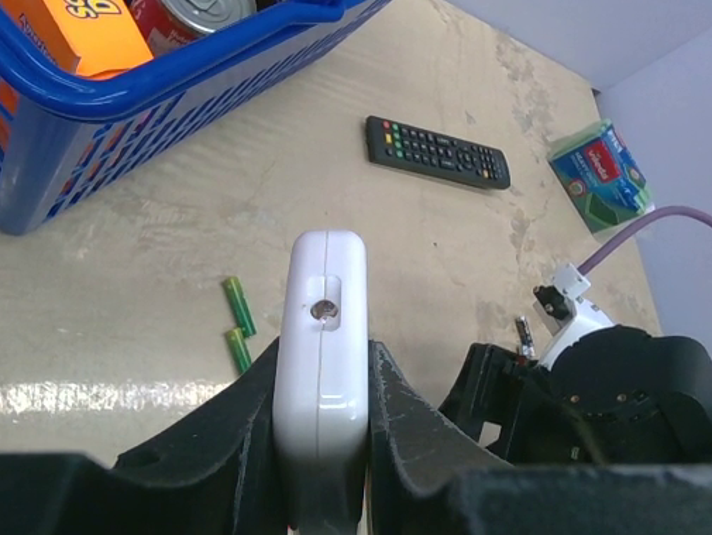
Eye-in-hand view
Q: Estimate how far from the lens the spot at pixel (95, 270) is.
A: roughly 337 mm
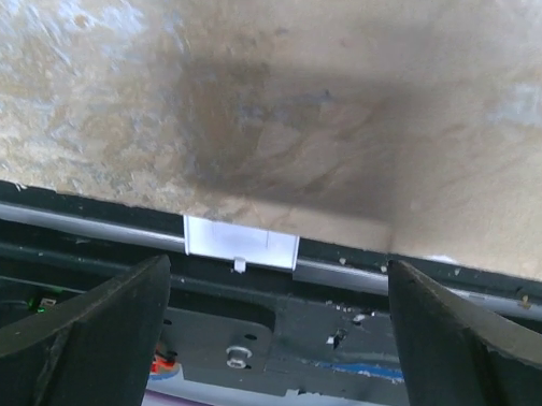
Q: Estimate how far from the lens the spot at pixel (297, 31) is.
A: roughly 94 mm
